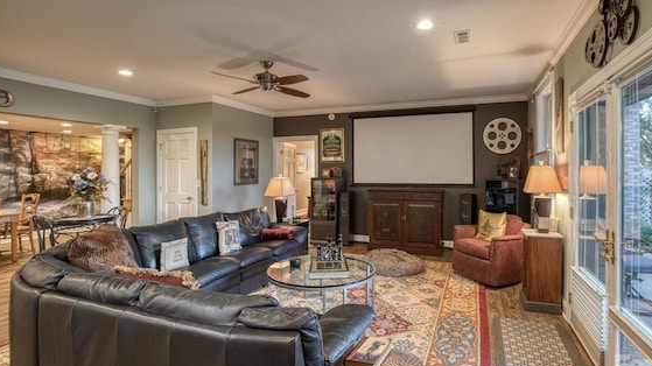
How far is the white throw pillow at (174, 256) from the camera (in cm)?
326.0
